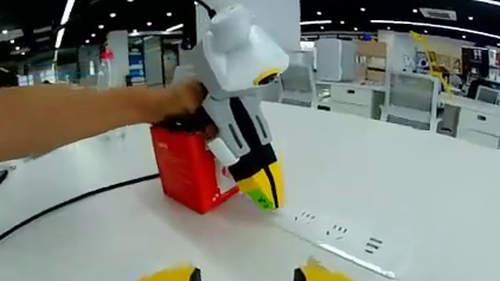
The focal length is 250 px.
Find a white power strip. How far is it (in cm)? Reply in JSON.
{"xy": [375, 248], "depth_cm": 21.3}
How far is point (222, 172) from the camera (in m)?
0.29
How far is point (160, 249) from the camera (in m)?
0.23
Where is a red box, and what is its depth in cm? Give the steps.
Pixel: (192, 178)
Edge pixels: (158, 127), (213, 207)
Apparent size = sqrt((213 - 158)**2 + (207 - 127)**2) = 97 px
Physical size ~ 11.5 cm
Distance = focal length * physical size / apparent size = 250 * 11.5 / 97 = 29.6 cm
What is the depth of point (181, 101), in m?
0.25
